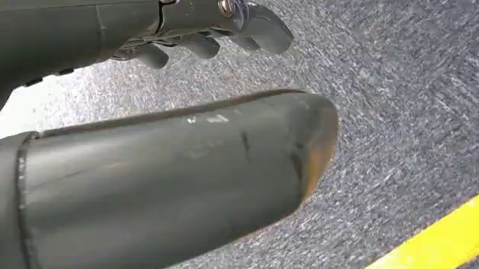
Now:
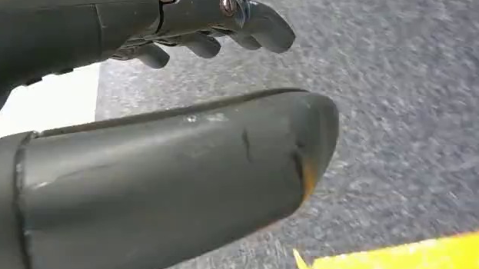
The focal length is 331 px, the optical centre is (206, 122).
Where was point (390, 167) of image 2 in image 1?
[329, 198]
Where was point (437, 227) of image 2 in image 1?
[385, 241]
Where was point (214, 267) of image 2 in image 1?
out of view
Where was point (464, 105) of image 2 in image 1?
[367, 128]
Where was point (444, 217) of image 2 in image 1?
[387, 230]
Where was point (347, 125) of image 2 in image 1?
hidden
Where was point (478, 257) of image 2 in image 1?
[425, 256]
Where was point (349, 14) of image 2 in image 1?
[254, 76]
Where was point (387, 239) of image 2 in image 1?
[349, 267]
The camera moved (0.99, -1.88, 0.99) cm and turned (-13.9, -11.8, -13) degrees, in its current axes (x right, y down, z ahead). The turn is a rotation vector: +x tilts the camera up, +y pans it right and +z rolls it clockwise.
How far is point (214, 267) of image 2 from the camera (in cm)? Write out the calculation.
Match in image 1: out of view, so can't triangulate
Estimated depth ≈ 78.7 cm
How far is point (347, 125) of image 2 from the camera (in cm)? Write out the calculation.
Match in image 1: hidden, so can't triangulate
Estimated depth ≈ 64.7 cm
